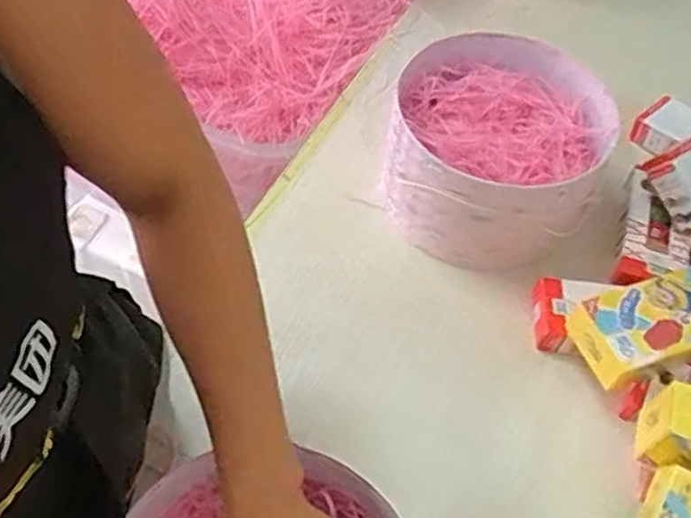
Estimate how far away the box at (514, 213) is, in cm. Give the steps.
Endpoints: (386, 141), (618, 141)
Actual size ≈ 25.3 cm
Size in the image = 618 - 386 = 232 px
Focal length ≈ 690 px
Depth = focal length · actual size / size in the image = 690 · 25.3 / 232 = 75.2 cm
